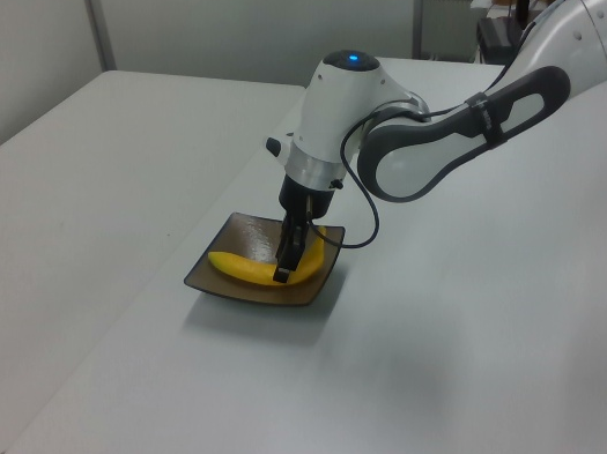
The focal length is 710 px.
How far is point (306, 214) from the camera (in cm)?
99.4
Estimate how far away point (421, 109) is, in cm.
90.8
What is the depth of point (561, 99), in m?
0.816
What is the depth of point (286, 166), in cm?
97.6
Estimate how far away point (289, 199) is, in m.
0.991
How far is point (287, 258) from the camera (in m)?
1.011
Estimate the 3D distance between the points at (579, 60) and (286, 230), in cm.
44.7
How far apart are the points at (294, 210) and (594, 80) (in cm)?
41.7
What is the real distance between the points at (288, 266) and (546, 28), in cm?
46.3
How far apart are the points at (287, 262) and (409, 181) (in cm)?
25.8
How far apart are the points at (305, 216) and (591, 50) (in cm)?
41.7
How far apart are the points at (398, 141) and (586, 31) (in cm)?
24.5
